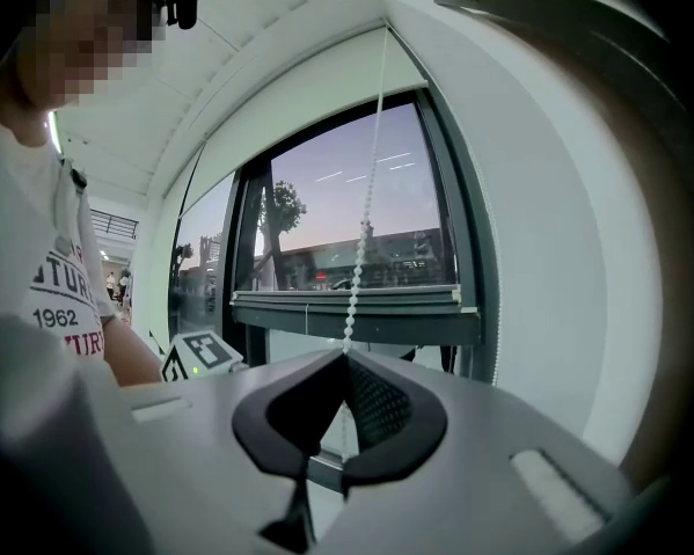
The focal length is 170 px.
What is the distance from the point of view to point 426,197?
41.4cm

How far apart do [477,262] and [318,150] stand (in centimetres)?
67.4

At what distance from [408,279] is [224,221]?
2.728 feet

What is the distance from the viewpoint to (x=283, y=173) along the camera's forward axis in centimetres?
65.9

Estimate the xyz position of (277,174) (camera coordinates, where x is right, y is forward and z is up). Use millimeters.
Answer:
(-312, 675, 459)

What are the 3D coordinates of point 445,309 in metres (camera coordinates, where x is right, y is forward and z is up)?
(0.208, 0.342, -0.071)

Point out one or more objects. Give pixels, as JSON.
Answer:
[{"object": "bead chain", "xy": [360, 262]}]

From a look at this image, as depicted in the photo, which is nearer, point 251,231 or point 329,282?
point 329,282

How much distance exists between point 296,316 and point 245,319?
0.279 m

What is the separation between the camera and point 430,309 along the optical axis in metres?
0.357

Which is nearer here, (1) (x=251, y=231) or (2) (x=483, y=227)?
(2) (x=483, y=227)

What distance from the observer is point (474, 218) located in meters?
0.301

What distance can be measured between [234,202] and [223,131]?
3.251 ft

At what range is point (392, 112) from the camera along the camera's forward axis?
18.63 inches

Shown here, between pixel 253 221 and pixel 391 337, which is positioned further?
pixel 253 221

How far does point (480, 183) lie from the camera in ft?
0.961

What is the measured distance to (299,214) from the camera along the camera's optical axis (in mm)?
594

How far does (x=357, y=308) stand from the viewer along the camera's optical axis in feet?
1.416
